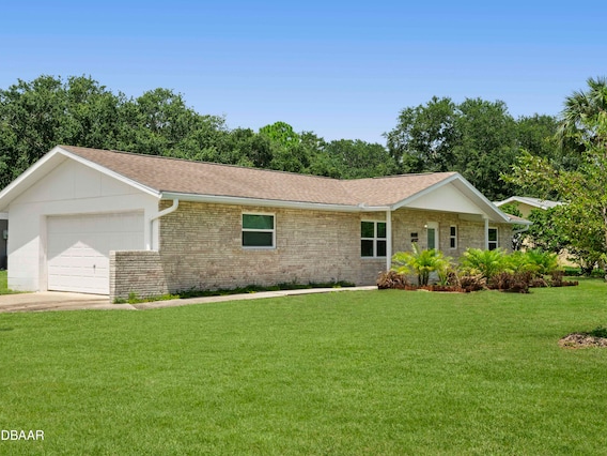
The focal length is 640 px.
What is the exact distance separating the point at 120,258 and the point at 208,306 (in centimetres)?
289

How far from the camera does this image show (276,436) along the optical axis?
5499 mm

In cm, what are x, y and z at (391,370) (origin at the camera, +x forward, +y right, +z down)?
(791, 109, 176)

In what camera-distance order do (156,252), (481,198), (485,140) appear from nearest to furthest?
(156,252), (481,198), (485,140)

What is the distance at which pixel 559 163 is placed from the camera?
194 ft

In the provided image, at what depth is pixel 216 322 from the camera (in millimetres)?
12125

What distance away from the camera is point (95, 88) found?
2050 inches

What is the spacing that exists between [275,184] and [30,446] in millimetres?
17653

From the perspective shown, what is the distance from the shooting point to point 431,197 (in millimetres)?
23852

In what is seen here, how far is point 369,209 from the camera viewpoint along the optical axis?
22.1 m

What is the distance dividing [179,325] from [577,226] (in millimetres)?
7021

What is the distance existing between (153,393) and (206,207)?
1166 cm

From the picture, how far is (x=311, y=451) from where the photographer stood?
5.17 metres

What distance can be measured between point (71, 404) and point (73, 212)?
13816 millimetres

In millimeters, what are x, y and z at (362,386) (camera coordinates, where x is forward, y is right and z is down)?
(7109, 657, 1757)

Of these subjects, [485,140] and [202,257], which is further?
[485,140]

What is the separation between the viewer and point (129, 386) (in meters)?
7.10

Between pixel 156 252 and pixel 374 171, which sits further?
pixel 374 171

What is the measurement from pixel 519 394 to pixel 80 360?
5.58 meters

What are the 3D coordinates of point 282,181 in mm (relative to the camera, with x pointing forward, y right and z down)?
(23715, -771, -1718)

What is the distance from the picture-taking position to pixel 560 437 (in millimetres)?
5507

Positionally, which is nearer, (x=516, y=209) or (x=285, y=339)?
(x=285, y=339)

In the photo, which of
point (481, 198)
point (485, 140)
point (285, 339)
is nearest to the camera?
point (285, 339)
